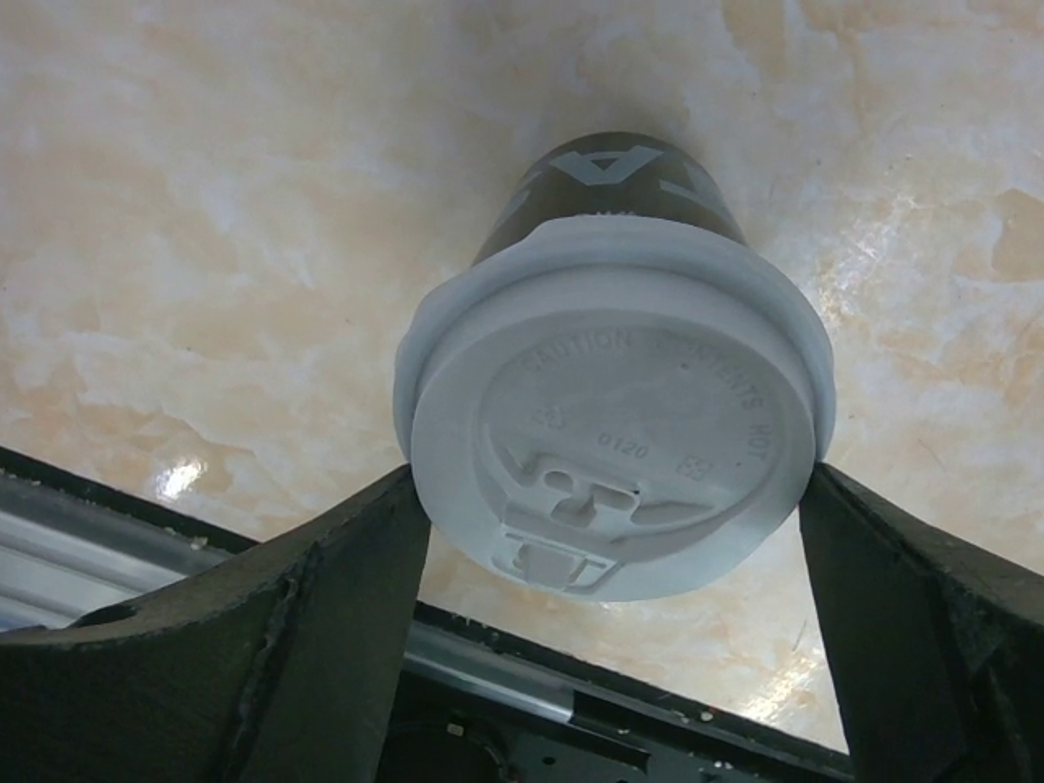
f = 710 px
Ignore everything else; how wide is the white lid in centimeters? Reply in plain English.

Width-wise, the white lid comes in at 8.0 cm.

Find the distance between the white lid and the camera. [centimeters] Reply in plain English.

From where the picture was taken, the white lid is about 12.0 cm away.

The black cup at 619,172 is how far from the white lid at 614,398 in centimeters? Reply in plain English.

As the crow flies, the white lid at 614,398 to the black cup at 619,172 is 6.9 cm.

